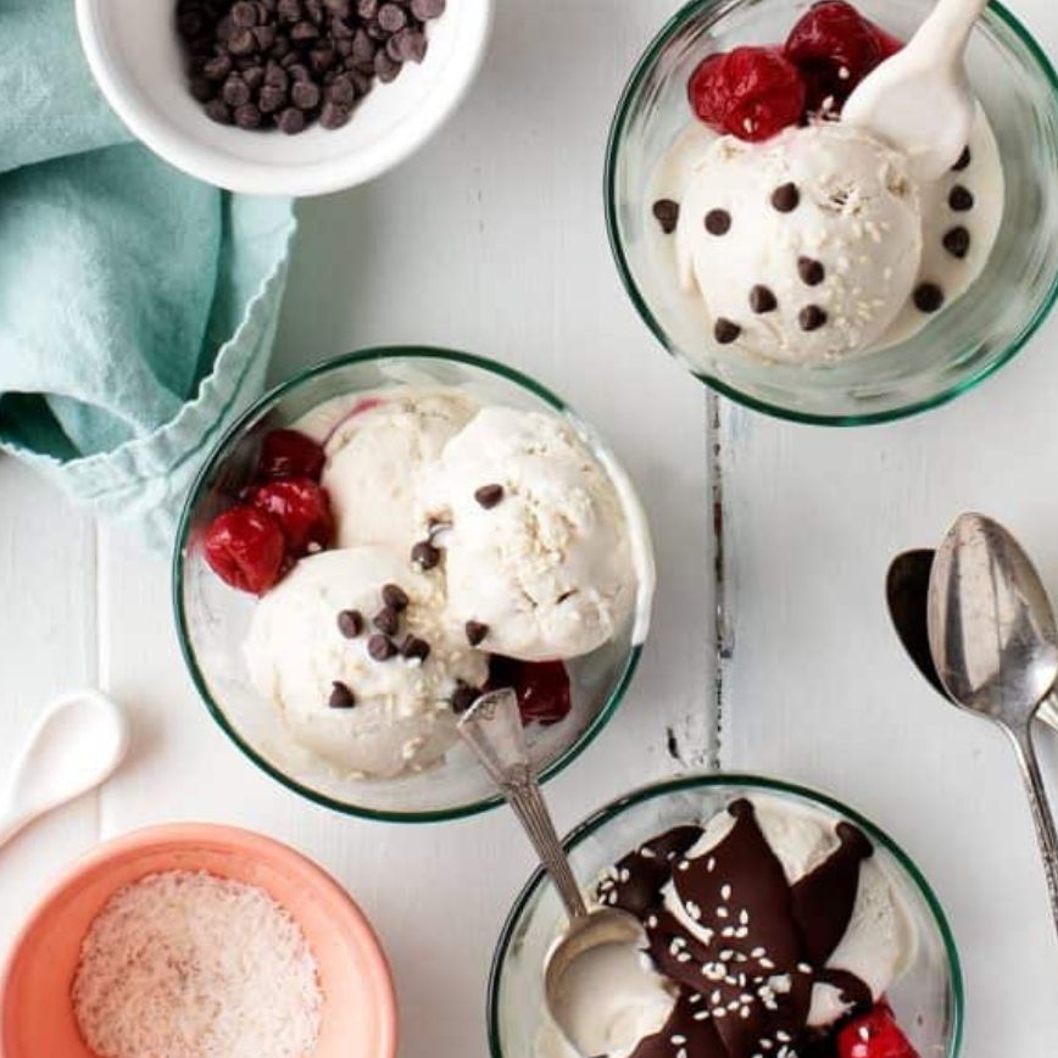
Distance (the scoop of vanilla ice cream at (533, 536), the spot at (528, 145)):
4 inches
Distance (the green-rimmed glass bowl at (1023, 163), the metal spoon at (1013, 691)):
5 inches
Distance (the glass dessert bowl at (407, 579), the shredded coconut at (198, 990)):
5 inches
